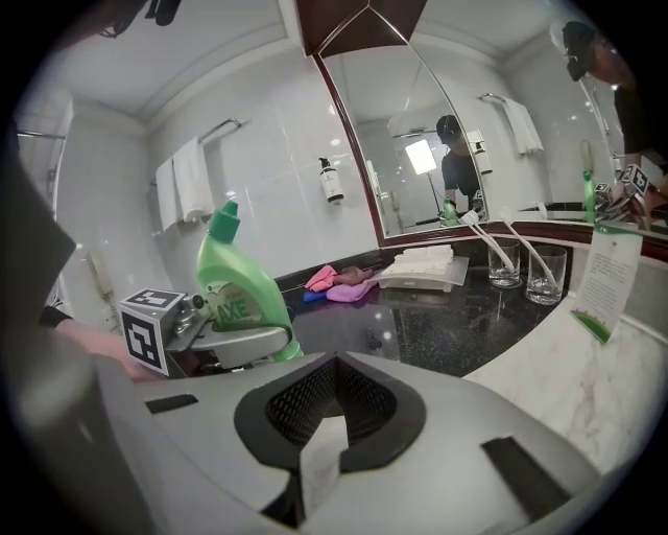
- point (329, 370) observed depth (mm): 94
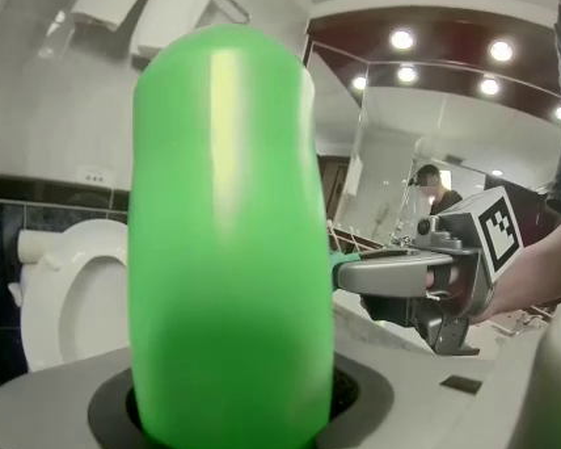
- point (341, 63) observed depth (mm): 1038
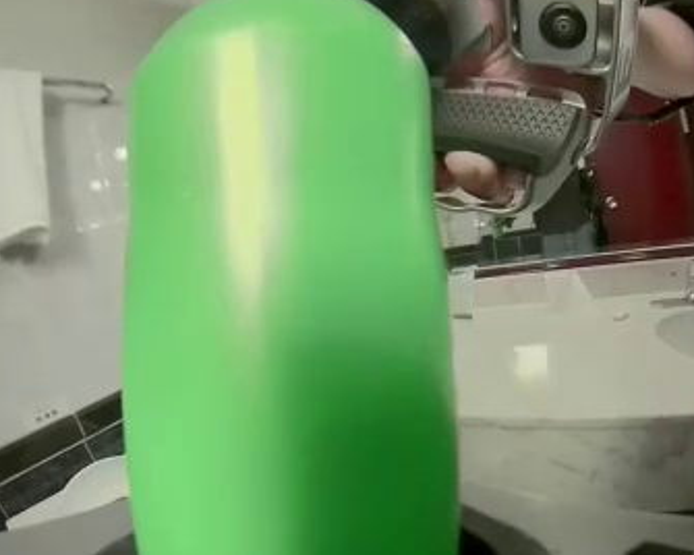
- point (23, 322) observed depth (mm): 429
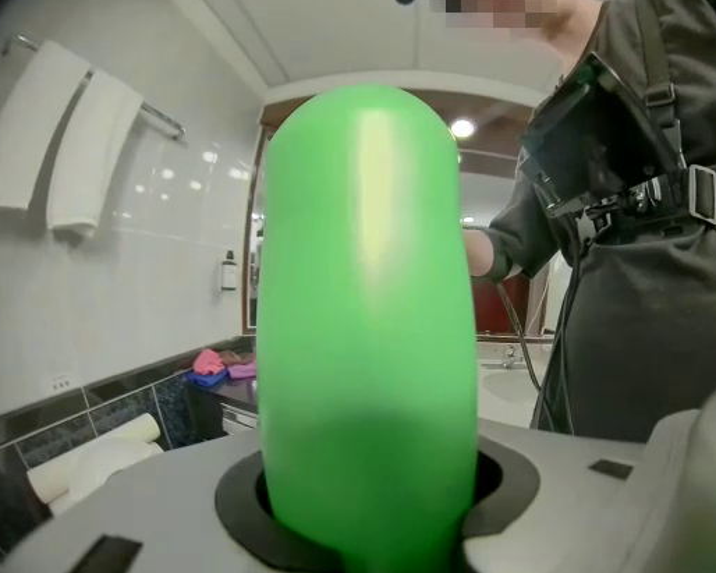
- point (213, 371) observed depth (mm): 648
